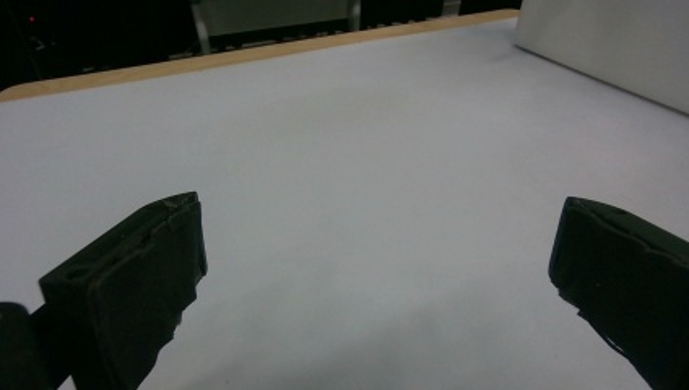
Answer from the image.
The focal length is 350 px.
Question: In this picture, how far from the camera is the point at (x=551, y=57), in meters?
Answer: 0.411 m

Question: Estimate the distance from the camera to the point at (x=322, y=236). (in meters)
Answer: 0.206 m

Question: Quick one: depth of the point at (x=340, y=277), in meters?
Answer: 0.186 m

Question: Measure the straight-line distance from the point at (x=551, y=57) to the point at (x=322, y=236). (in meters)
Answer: 0.377 m

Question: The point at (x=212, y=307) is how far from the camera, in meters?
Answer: 0.170 m

